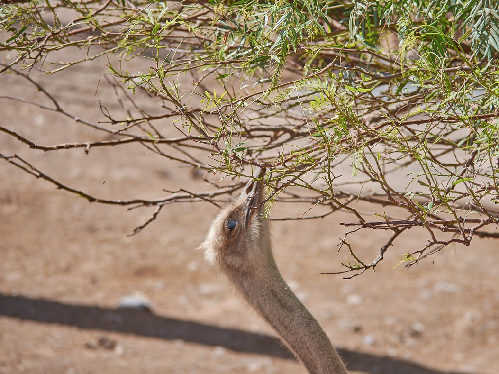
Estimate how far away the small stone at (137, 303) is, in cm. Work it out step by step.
Endpoints: (118, 302), (152, 307)
Real span ~ 26.5 cm
Apparent span = sqrt((152 - 118)**2 + (307 - 302)**2) = 34 px
Focal length ~ 1140 px
Distance from the camera = focal length * real span / apparent span = 1140 * 26.5 / 34 = 888.5 cm
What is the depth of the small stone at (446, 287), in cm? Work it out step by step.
Endpoints: (434, 285), (459, 288)
Real span ~ 21.2 cm
Apparent span = sqrt((459 - 434)**2 + (288 - 285)**2) = 25 px
Distance from the camera = focal length * real span / apparent span = 1140 * 21.2 / 25 = 966.7 cm
